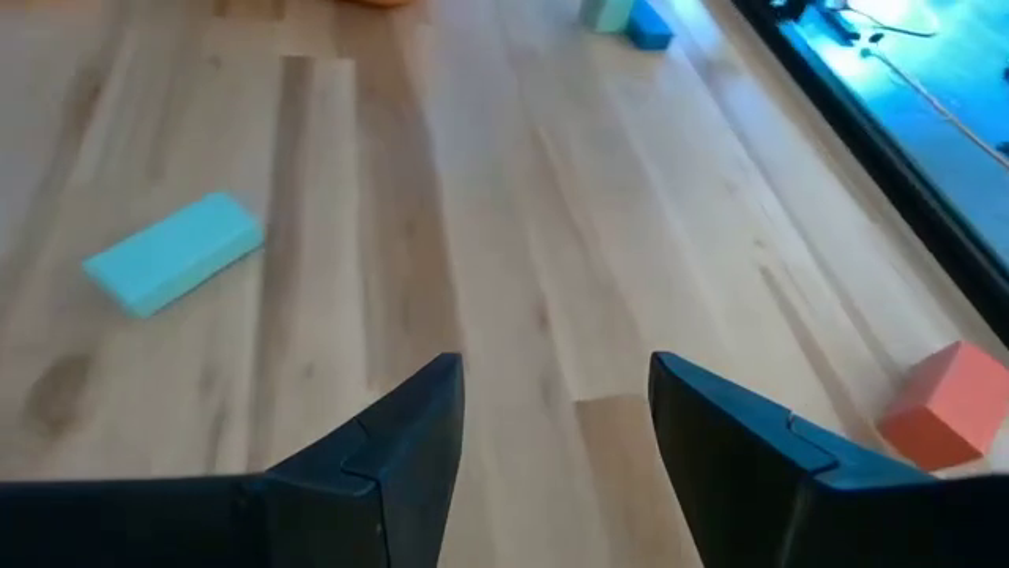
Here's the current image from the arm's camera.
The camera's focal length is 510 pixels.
If the light blue block at <177, 253> were nudged slightly leftward in the image, would it get farther sideways from the blue bar block at <650, 32>?
[A] yes [B] no
=> A
Suppose the lens faces south horizontally: is the light blue block at <177, 253> more to the east or west of the image centre?
[A] west [B] east
=> B
